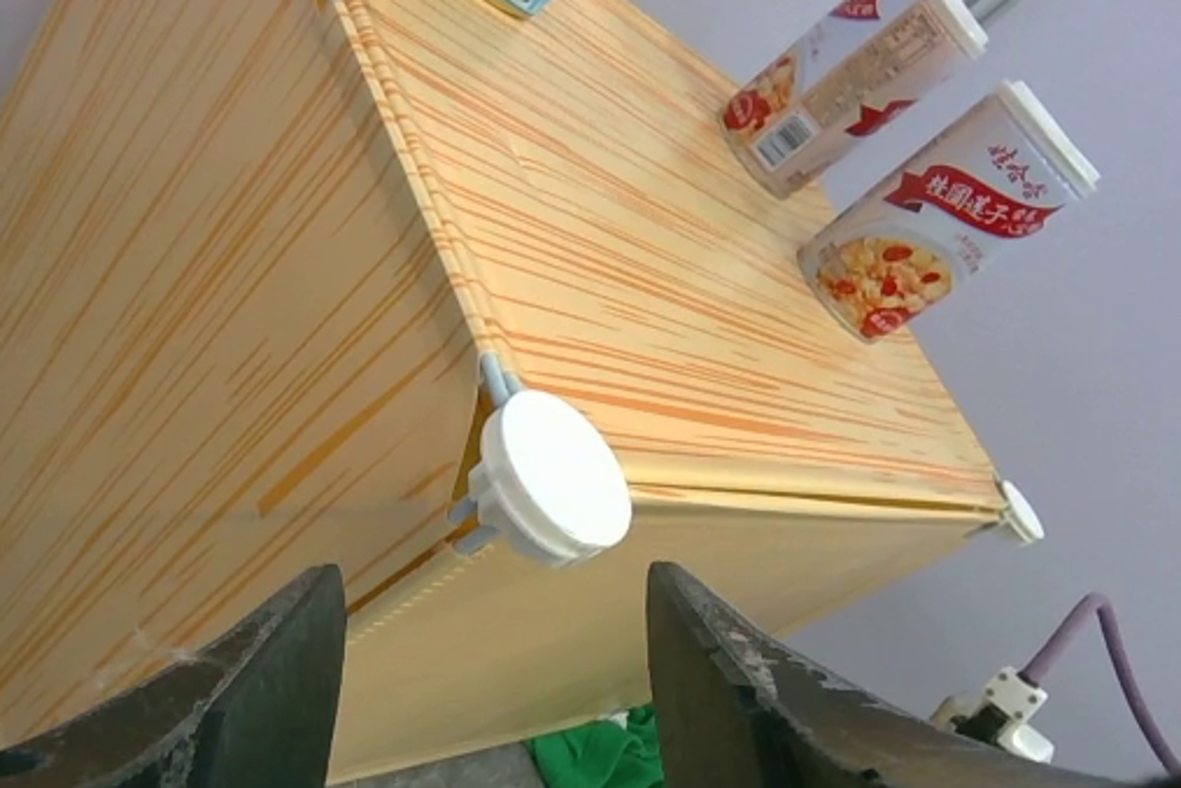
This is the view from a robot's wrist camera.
Panning which way, left or right, would bring the white-lidded cylindrical tin seen at <1000, 171> through the centre of the view before it exits?
Answer:
Right.
Is less or more of the white-lidded cylindrical tin seen at <1000, 171> found on the photo's right half than on its left half?
Answer:
More.
